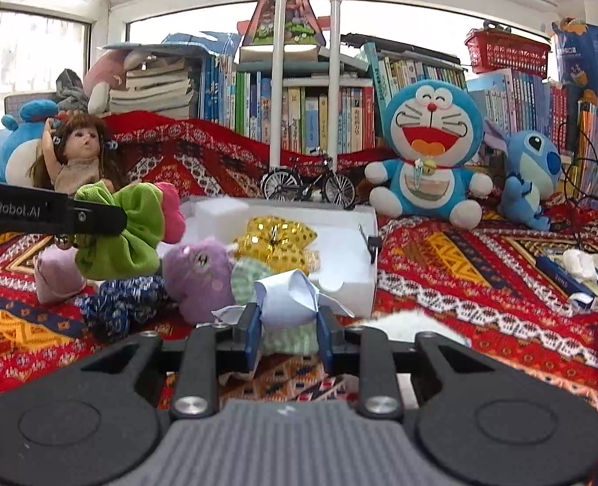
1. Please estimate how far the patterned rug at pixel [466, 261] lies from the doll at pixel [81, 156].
61.9 cm
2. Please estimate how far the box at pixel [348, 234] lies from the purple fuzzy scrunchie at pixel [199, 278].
24.7 cm
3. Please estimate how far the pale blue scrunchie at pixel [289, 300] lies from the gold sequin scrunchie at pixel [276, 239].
21.3 cm
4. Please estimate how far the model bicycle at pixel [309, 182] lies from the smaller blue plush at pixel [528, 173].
41.8 cm
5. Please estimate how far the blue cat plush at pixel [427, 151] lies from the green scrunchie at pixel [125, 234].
45.6 cm
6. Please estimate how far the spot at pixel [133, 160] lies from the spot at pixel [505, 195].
72.9 cm
